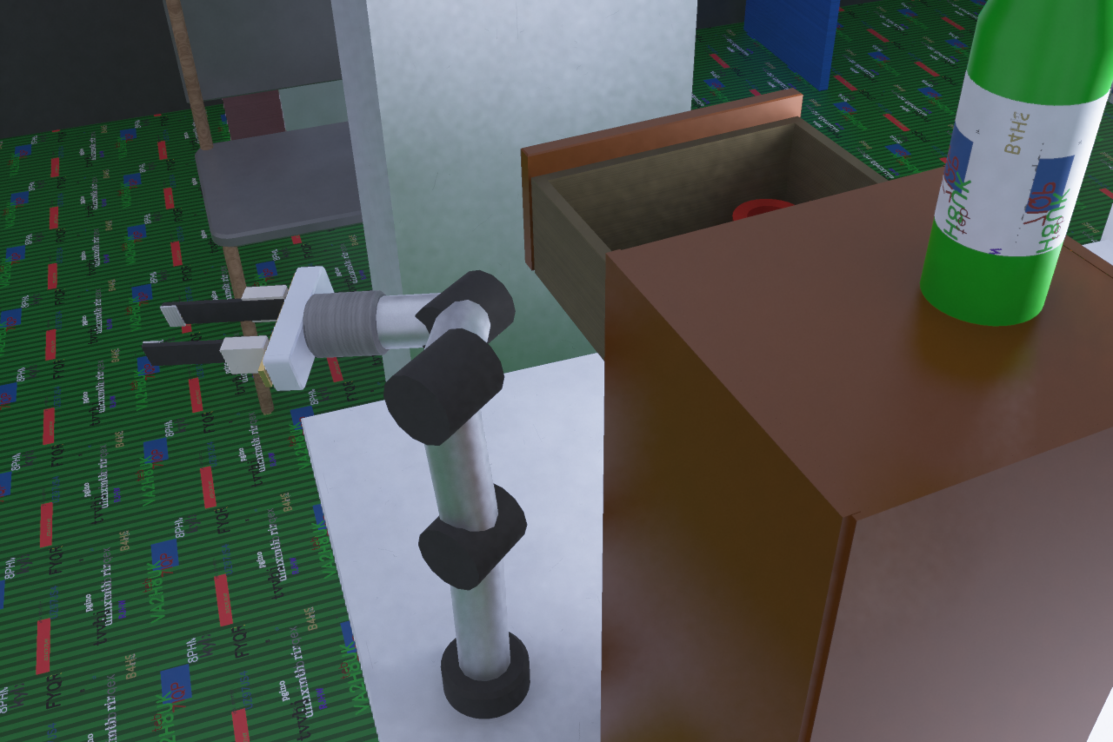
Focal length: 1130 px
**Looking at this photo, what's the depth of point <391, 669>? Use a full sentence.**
Point <391, 669> lies at roughly 1.011 m from the camera.

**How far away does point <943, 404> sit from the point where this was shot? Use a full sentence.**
In camera coordinates, point <943, 404> has a depth of 0.502 m.

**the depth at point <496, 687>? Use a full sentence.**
Seen from the camera, point <496, 687> lies at a depth of 0.952 m.

